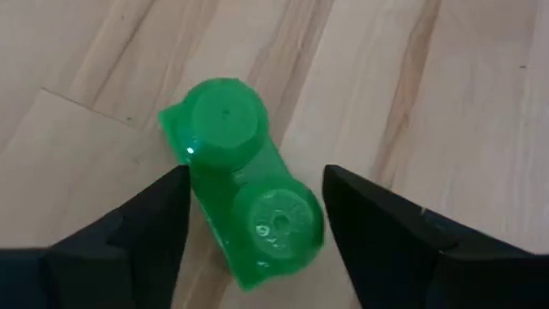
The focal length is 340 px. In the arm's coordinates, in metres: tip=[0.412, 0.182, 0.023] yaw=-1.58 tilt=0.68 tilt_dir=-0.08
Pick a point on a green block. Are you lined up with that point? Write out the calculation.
Green block: pixel (260, 206)
Spot straight below the gripper: (257, 177)
Error right in the image ~ -0.002 m
Error up in the image ~ -0.010 m
Image right, in the arm's axes = (cos(yaw), sin(yaw)) = (cos(-1.58), sin(-1.58)) = (-0.009, -1.000)
Image up, in the arm's axes = (-sin(yaw), cos(yaw)) = (1.000, -0.009)
Move = error right * image right + error up * image up = -0.002 * (-0.009, -1.000) + (-0.010) * (1.000, -0.009) = (-0.010, 0.002) m
Target = tip + move = (0.412, 0.182) + (-0.010, 0.002) = (0.402, 0.184) m
Distance to move = sqrt((-0.010)**2 + 0.002**2) = 0.010 m
Lined up (within 0.02 m)? 0.010 < 0.02, so yes
